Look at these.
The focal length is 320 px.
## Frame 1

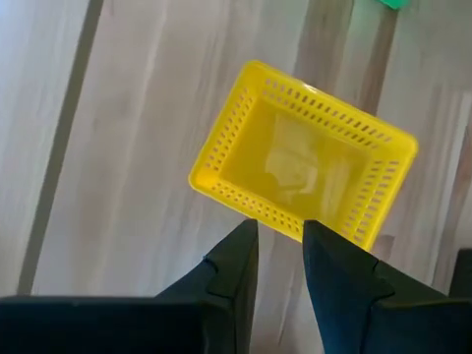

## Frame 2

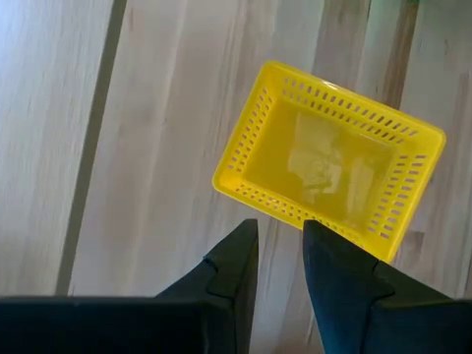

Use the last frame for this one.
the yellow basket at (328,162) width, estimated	0.152 meters
